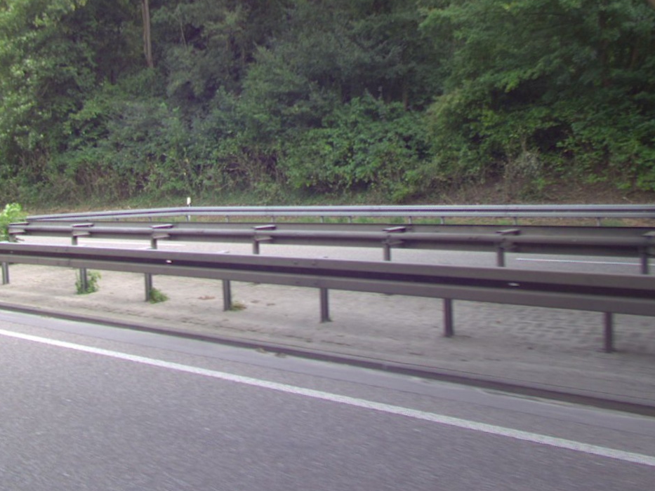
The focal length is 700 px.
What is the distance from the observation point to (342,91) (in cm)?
2973

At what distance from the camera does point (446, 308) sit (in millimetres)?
8028

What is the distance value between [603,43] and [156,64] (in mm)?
23650

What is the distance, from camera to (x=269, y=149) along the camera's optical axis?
28428 mm

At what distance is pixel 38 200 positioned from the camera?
36483mm

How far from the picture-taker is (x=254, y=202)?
2891 cm

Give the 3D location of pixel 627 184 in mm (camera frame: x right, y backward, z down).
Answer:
(8546, -22418, -1800)

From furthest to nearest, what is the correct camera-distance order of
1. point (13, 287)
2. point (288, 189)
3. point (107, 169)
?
point (107, 169) → point (288, 189) → point (13, 287)

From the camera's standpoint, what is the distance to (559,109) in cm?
2480

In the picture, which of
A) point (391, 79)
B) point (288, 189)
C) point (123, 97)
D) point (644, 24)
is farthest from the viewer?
point (123, 97)

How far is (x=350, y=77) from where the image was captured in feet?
89.7

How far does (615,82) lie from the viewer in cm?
2405

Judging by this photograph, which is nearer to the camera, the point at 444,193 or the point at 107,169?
the point at 444,193

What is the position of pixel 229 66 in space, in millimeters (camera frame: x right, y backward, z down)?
(-4535, -32087, -8093)

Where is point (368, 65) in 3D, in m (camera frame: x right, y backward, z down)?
(1.48, -26.68, -6.56)

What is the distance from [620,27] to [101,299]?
60.8 ft

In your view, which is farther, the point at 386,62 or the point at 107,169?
the point at 107,169

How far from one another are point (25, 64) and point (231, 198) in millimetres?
13088

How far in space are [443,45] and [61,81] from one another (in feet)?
62.5

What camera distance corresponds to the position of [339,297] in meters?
8.76

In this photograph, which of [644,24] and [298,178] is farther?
[298,178]

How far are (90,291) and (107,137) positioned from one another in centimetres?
2666

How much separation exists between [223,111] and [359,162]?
7.63 metres
